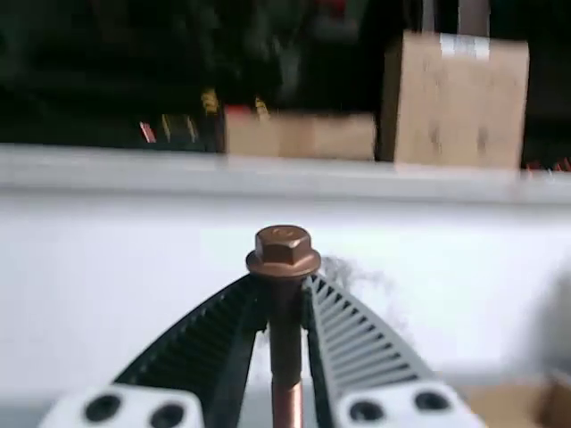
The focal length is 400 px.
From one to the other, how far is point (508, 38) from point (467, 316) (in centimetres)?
53.7

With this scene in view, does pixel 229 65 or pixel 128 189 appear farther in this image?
pixel 229 65

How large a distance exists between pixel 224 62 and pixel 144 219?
0.876 feet

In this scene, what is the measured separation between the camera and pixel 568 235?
58.7cm

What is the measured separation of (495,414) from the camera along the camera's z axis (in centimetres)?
40.2

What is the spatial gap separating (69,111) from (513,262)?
637mm

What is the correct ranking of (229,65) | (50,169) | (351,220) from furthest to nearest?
(229,65)
(351,220)
(50,169)

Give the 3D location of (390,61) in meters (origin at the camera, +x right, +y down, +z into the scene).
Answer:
(0.153, -0.222, 0.590)

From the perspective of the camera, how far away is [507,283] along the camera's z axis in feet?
1.847

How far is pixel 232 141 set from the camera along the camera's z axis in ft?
1.438

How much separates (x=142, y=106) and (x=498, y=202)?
50.8 centimetres

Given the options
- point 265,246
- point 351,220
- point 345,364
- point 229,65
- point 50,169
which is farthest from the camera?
point 229,65

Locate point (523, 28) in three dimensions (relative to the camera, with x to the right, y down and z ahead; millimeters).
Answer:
(447, -348, 756)

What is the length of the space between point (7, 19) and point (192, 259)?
0.399 meters

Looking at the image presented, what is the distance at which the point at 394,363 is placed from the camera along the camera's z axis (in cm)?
8.7

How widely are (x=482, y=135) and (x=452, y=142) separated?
0.050 metres

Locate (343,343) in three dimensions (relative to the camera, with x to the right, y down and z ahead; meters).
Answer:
(0.014, 0.030, 0.094)

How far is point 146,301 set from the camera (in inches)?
17.57

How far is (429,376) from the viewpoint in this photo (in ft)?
0.273

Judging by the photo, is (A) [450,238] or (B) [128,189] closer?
(B) [128,189]

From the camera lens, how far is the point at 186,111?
561mm

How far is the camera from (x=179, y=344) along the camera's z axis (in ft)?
0.315

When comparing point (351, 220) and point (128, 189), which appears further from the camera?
point (351, 220)
